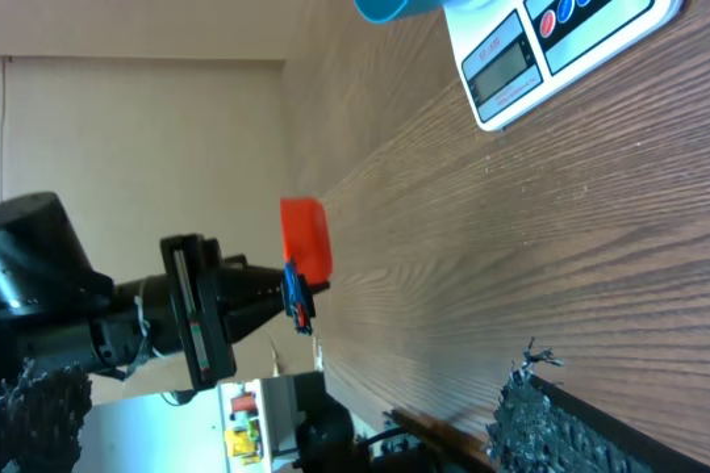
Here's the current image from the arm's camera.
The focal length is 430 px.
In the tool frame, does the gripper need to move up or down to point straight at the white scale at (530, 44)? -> up
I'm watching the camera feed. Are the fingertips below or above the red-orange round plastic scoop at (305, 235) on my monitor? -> below
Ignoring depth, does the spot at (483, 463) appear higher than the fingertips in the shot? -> no
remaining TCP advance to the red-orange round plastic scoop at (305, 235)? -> 174 mm
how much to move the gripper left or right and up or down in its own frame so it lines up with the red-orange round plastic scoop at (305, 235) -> right: 4 mm; down: 42 mm
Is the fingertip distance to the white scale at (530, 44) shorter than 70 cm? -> yes
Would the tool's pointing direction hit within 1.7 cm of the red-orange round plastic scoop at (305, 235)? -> no
